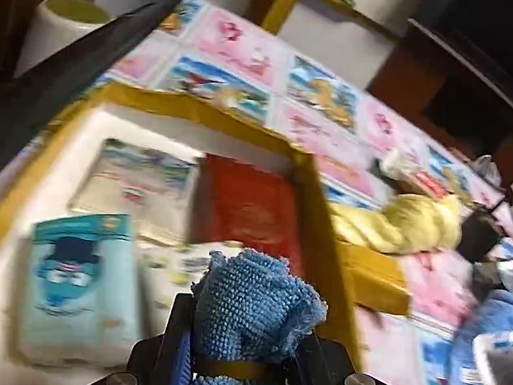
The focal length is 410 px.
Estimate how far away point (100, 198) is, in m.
0.233
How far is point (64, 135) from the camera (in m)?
0.234
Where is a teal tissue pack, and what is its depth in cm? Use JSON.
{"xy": [77, 288], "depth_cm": 16.7}
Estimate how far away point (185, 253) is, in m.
0.196
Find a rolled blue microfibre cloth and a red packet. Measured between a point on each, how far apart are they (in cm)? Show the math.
Rolled blue microfibre cloth: pixel (242, 374), depth ~ 9.3 cm
Red packet: pixel (256, 210), depth ~ 27.3 cm
Gap in the image plane ~ 4.2 cm
Depth gap = 27.3 - 9.3 = 18.0 cm
Straight-line distance = sqrt(gap in the image plane**2 + depth gap**2) = sqrt(4.2**2 + 18.0**2) = 18.5 cm
